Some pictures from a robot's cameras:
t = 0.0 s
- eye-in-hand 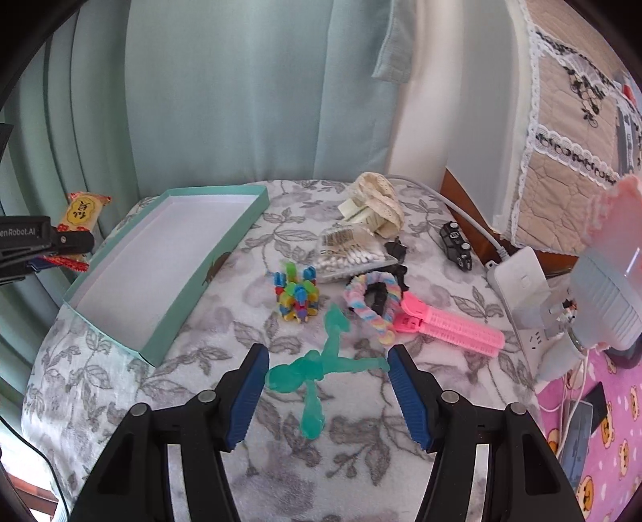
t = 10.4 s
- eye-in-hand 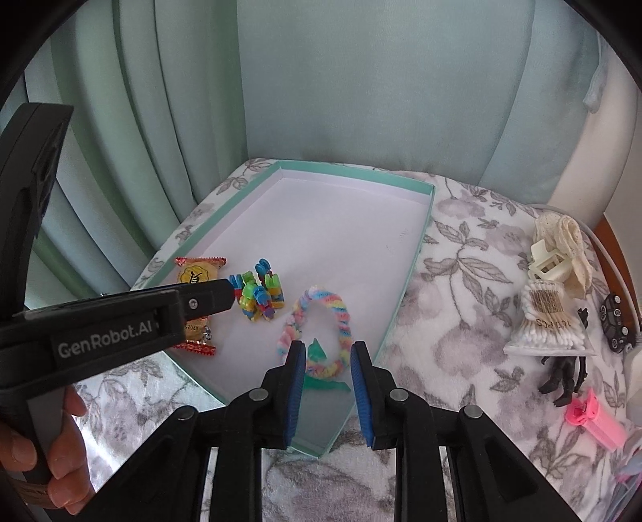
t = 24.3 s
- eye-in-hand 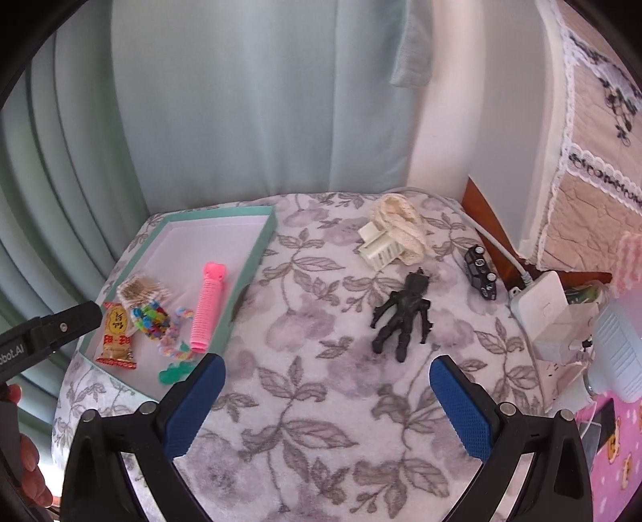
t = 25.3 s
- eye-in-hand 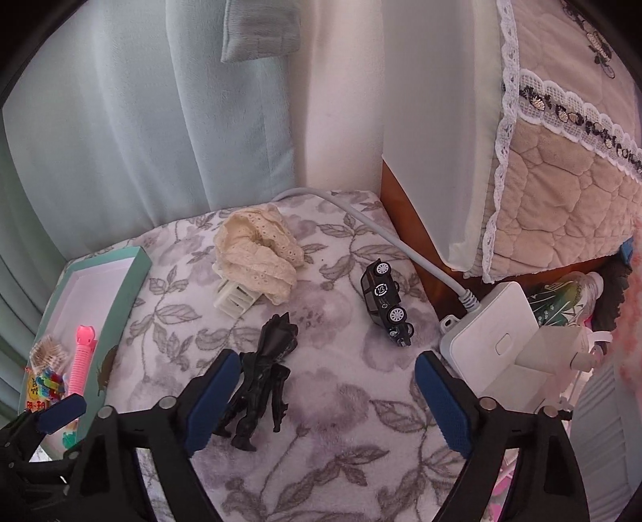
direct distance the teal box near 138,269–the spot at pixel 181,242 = 2.8 inches
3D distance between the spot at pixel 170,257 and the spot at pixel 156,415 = 10.7 inches
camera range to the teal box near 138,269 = 9.3 inches
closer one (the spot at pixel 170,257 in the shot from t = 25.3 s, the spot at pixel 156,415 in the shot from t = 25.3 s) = The spot at pixel 156,415 in the shot from t = 25.3 s
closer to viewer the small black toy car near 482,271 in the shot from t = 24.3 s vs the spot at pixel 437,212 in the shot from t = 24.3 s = The small black toy car near 482,271 in the shot from t = 24.3 s
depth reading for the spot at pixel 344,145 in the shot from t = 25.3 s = 11.5 inches
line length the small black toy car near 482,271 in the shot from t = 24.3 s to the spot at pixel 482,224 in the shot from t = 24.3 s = 4.8 inches
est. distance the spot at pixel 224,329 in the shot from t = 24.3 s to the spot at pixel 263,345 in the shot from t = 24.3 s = 1.7 inches
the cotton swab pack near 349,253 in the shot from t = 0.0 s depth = 9.2 inches
